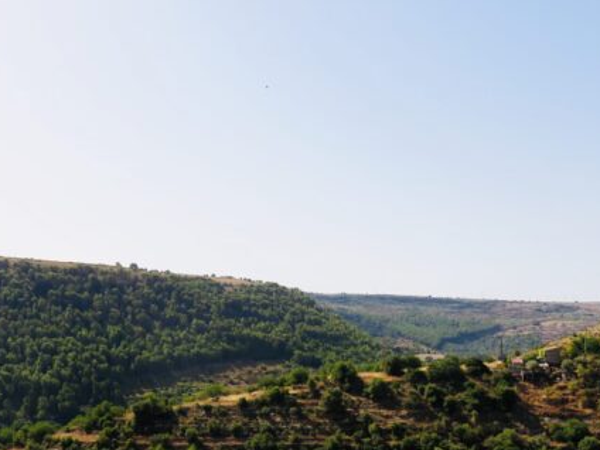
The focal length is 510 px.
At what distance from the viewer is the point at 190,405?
212 feet

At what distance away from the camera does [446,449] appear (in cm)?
5317

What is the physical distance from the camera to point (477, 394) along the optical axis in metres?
62.8

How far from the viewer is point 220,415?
201 feet

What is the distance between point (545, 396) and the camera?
65.4m

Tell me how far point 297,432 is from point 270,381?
16727 mm

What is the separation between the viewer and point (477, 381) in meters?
68.7

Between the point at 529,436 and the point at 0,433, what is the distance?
211ft

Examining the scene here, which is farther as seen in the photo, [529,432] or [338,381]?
[338,381]

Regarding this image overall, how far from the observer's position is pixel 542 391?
6700cm

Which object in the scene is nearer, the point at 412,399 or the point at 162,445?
the point at 162,445

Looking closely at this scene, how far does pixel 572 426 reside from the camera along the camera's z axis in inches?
2191

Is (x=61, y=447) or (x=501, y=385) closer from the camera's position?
(x=61, y=447)

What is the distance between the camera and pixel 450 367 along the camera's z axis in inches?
2709

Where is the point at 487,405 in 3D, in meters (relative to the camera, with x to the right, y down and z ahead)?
(23.28, 22.80, 61.88)

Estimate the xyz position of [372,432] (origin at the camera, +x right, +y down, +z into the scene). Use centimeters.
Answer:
(829, 2396, 5624)

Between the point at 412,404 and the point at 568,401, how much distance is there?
66.3 ft

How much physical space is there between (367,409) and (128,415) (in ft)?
99.7

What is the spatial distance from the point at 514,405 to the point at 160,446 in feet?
141

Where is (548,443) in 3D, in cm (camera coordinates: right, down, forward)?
(2748, 2454, 5491)

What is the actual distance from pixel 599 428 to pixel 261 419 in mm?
39329
